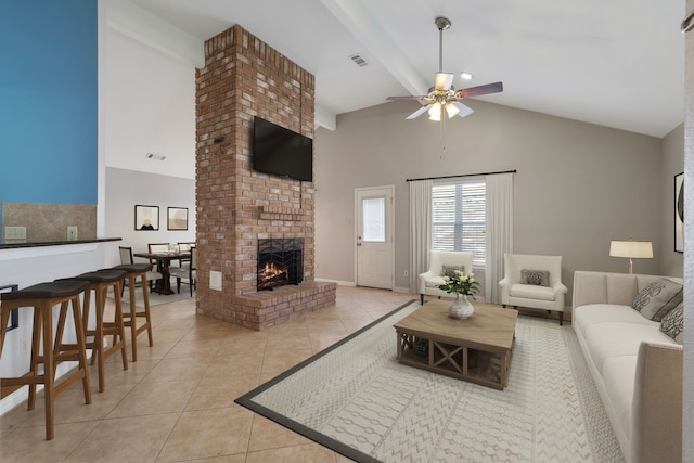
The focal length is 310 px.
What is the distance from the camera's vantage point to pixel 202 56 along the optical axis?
12.9 ft

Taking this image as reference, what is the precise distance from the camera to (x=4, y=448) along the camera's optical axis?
1.67 m

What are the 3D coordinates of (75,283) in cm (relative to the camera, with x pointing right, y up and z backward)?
(-177, -34, -201)

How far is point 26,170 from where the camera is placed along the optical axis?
2.31 m

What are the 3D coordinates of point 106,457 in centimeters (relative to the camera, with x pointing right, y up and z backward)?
(-126, -118, -162)

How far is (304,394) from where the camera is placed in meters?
2.24

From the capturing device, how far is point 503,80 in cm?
390

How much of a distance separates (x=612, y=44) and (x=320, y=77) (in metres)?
3.63

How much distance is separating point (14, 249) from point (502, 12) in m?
3.96

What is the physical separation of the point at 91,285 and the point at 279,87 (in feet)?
10.5

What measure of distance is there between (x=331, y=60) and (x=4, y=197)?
3.77 metres

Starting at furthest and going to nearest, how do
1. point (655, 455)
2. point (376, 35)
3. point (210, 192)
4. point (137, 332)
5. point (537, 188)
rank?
point (537, 188), point (210, 192), point (376, 35), point (137, 332), point (655, 455)

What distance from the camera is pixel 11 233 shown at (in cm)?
223

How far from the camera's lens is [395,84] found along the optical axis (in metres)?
5.10

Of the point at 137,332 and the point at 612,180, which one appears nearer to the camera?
the point at 137,332

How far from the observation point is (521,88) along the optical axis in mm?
3957

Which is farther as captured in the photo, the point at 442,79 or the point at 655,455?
the point at 442,79

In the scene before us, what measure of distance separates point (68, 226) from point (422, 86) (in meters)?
4.51

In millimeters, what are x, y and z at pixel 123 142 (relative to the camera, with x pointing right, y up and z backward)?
(-4061, 1613, -5613)

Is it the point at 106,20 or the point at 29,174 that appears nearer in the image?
the point at 29,174

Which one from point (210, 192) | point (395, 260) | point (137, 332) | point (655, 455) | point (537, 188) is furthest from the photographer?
point (395, 260)

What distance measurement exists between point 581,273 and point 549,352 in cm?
101

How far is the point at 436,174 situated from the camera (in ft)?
17.9
